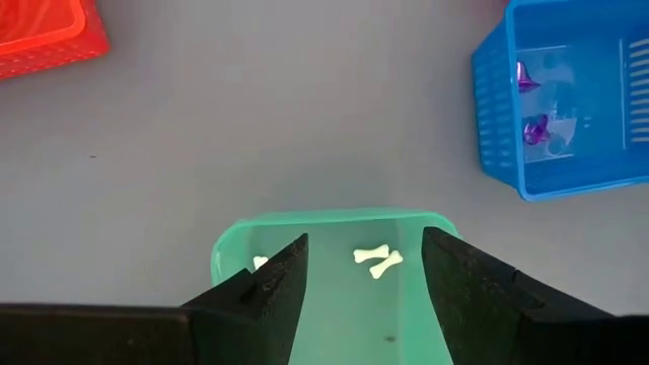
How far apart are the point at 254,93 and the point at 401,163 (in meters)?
0.112

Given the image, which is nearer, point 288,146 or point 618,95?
point 288,146

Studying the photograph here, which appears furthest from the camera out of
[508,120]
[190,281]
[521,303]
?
[190,281]

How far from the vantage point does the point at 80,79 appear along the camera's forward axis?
20.0 centimetres

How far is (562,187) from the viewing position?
19.7cm

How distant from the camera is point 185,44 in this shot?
207 millimetres

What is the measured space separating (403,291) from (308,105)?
15.0cm

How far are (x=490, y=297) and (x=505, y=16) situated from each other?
0.569 ft

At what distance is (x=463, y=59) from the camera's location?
0.771 ft

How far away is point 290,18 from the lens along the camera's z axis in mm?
215

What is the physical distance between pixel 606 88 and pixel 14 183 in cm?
41.6

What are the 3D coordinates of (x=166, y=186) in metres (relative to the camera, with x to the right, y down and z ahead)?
(-0.105, 0.000, 0.213)

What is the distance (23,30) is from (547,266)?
39.3 centimetres

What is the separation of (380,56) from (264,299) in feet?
0.670

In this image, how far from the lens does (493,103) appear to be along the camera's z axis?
0.688 feet

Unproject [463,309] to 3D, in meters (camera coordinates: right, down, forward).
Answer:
(0.032, 0.029, 0.076)

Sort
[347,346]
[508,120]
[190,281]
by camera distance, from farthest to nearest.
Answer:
[347,346] → [190,281] → [508,120]

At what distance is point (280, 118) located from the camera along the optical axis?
220 millimetres

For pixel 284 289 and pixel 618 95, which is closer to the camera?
pixel 284 289

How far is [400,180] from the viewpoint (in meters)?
0.237

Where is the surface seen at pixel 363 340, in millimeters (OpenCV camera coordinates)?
(27, 115, 244)

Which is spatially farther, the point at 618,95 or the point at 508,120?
the point at 618,95

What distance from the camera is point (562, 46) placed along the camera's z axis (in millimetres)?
239
